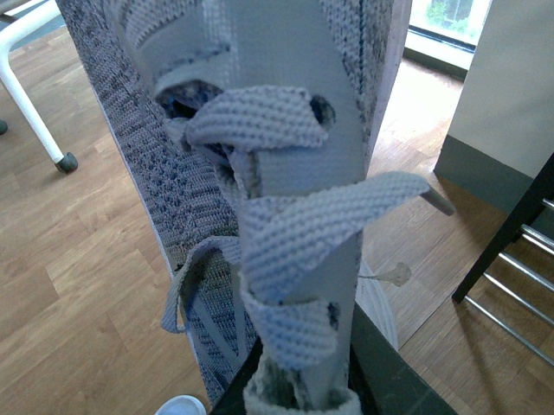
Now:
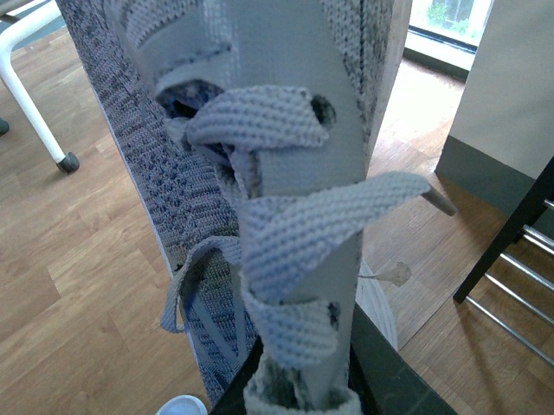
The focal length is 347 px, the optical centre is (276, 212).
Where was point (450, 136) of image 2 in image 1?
[449, 135]
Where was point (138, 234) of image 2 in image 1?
[137, 234]
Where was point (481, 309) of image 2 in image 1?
[480, 308]
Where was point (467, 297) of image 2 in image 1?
[466, 297]
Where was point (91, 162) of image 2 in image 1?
[90, 162]
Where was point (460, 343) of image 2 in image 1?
[459, 343]
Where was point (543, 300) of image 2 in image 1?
[541, 299]
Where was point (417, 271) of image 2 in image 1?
[416, 270]
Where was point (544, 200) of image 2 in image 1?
[543, 199]
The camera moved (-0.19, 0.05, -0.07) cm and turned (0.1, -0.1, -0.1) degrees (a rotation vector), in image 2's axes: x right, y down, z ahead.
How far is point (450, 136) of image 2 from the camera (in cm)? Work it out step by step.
Match in image 1: (449, 135)
Lens distortion: small
Corrected for the turn = (449, 135) rotated by (-0.1, 0.1, 0.1) degrees = (450, 136)
Parallax in x = 450 - 450 = 0 px, too small to triangulate
Estimated depth: about 68.8 cm
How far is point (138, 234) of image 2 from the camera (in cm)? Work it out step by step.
Match in image 1: (137, 234)
Lens distortion: small
Corrected for the turn = (137, 234) rotated by (-0.1, 0.1, 0.1) degrees = (138, 234)
Parallax in x = 138 - 138 = 0 px, too small to triangulate
Estimated depth: about 83.2 cm
